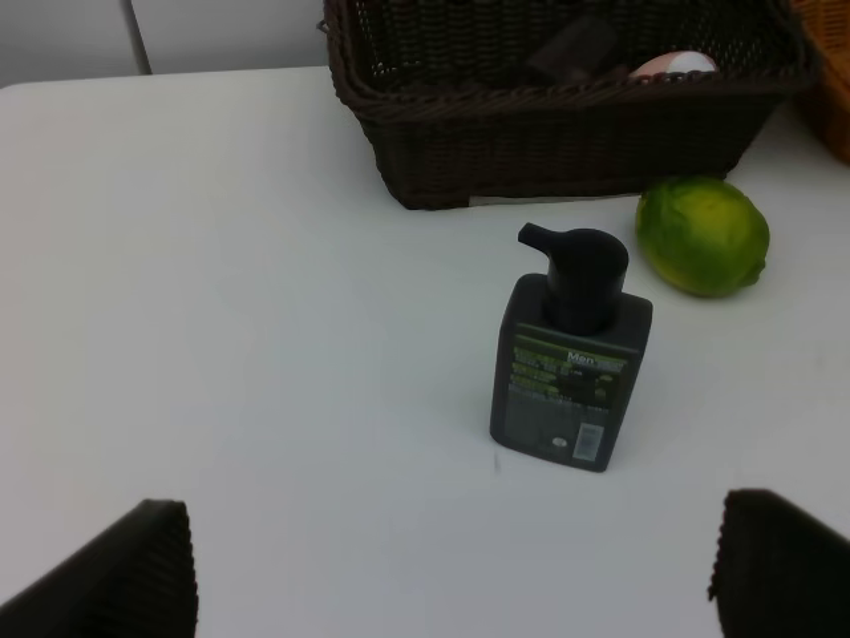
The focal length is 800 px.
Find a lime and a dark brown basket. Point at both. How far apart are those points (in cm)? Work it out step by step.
Lime: at (704, 235), depth: about 46.0 cm
Dark brown basket: at (415, 63), depth: about 61.0 cm
Gap across the image: about 22.3 cm
Depth gap = 61.0 - 46.0 = 15.0 cm
Distance = sqrt(gap across the image^2 + depth gap^2) = sqrt(22.3^2 + 15.0^2) = 26.9 cm
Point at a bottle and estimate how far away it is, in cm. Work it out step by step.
Position in the image: (574, 335)
Edge pixels: (501, 332), (642, 359)
Size in pixels = sqrt((642 - 501)^2 + (359 - 332)^2) = 144 px
Physical size: about 6.1 cm
Depth = focal length * physical size / size in pixels = 800 * 6.1 / 144 = 33.9 cm
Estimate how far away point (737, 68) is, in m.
0.562
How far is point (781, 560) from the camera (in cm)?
10.3
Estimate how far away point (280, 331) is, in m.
0.470
